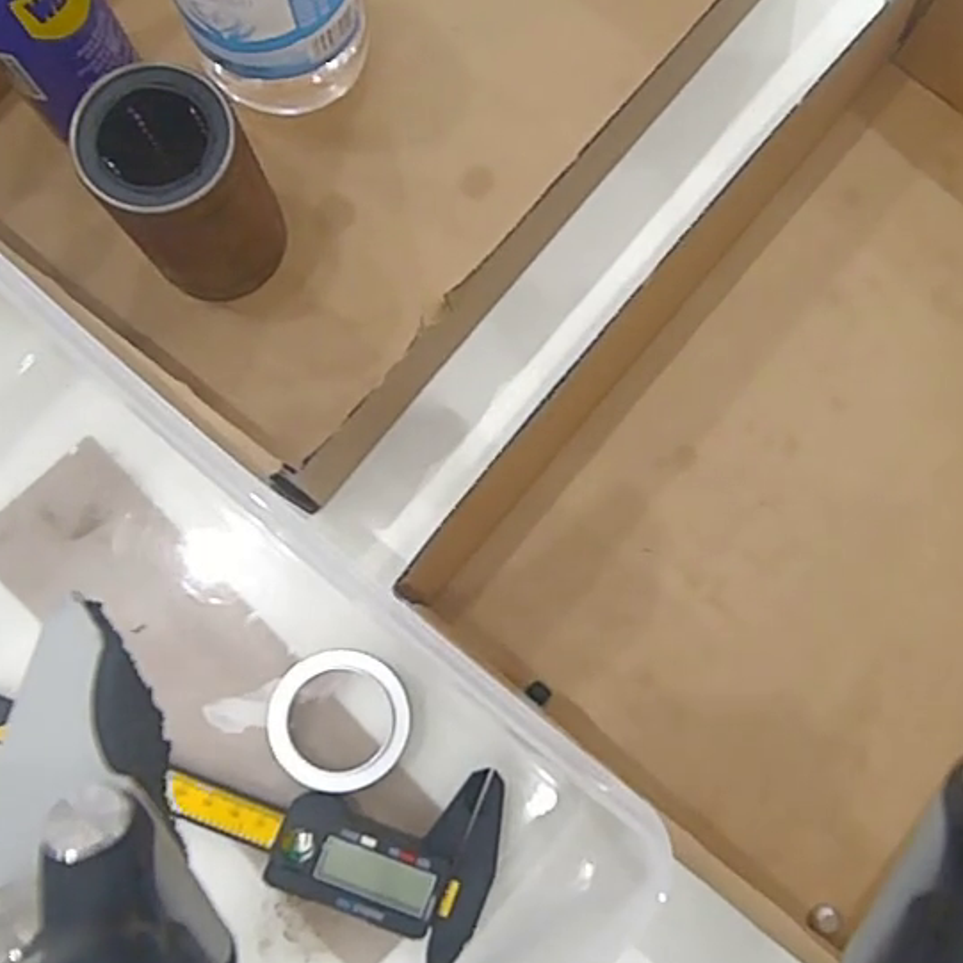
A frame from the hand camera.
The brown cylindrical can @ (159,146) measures five centimetres across.
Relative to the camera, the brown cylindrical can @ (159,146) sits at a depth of twenty-eight centimetres.
